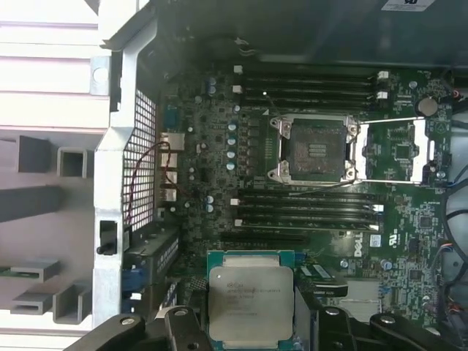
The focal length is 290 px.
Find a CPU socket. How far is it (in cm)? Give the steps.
Pixel: (316, 144)
Edges: (278, 149), (355, 151)
Apparent size = √((355 − 278)² + (151 − 149)²) = 77 px
Actual size ≈ 8.1 cm
Distance from the camera = focal length × actual size / apparent size = 290 × 8.1 / 77 = 30.5 cm
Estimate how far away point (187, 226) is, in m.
0.316
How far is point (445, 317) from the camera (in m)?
0.310
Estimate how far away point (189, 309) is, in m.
0.110
